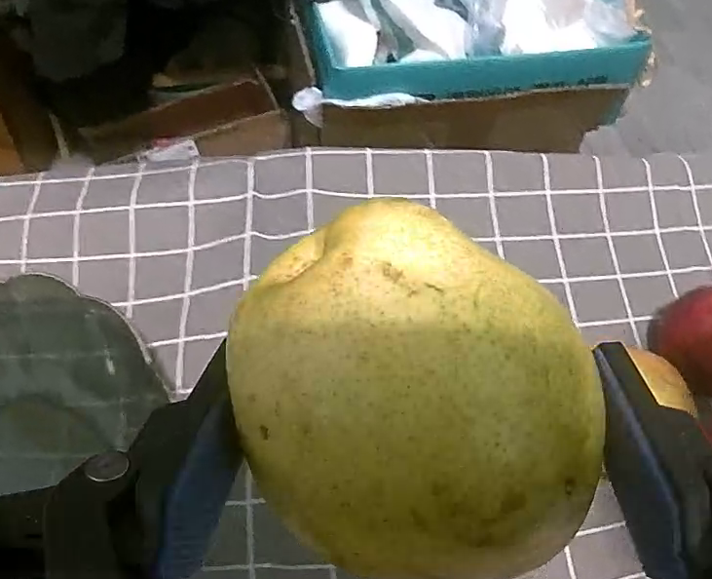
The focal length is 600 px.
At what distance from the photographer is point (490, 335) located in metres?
0.084

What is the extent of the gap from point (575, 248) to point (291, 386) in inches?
13.50

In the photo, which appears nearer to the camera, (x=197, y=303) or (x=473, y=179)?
(x=197, y=303)

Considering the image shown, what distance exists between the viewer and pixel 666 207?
0.397 m

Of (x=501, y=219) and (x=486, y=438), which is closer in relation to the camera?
(x=486, y=438)

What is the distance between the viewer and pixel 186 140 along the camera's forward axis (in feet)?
2.381

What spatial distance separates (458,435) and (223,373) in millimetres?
44

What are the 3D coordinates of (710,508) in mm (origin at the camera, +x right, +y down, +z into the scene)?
(46, 32, 67)

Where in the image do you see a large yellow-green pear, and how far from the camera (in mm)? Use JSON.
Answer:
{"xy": [413, 391], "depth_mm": 80}

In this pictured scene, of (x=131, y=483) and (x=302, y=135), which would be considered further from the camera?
(x=302, y=135)

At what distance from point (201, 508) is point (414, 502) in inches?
1.23

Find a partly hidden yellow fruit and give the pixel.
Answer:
[661,377]

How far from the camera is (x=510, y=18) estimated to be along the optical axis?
55.5cm

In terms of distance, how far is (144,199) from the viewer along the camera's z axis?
1.254 ft

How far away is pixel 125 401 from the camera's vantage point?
301 mm

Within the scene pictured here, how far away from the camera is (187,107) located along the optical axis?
77.3 centimetres

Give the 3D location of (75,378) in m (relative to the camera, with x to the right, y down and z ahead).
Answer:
(-0.162, 0.056, 0.317)

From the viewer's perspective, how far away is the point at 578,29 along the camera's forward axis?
22.04 inches

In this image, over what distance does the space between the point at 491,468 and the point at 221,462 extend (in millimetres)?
42
